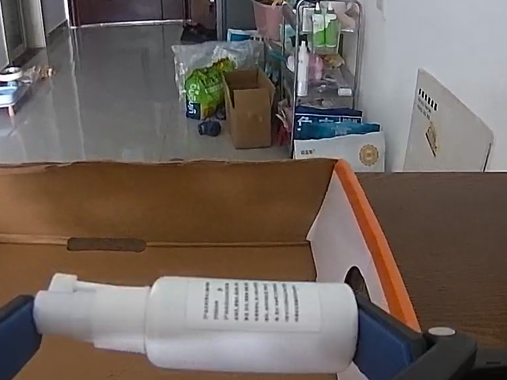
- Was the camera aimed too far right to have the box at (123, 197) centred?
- yes
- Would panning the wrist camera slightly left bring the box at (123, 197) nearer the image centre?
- yes
